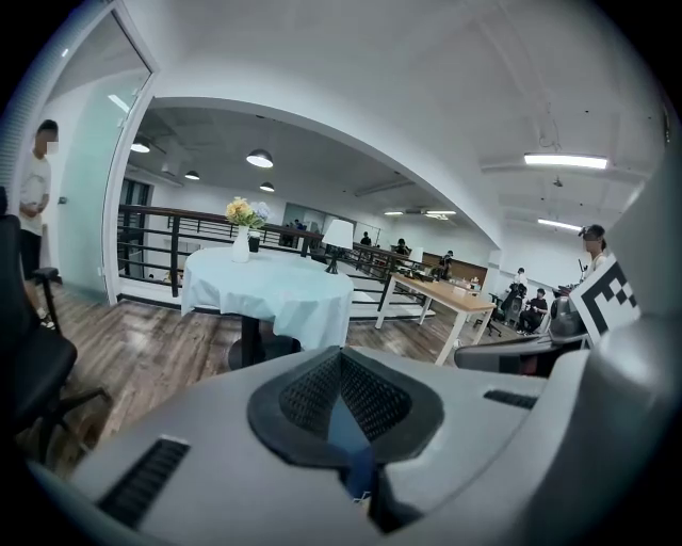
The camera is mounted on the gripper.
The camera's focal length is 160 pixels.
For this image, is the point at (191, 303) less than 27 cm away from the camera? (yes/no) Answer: No
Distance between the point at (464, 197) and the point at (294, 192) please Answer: ~496.2 cm
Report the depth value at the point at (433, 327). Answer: Approximately 237.2 cm.
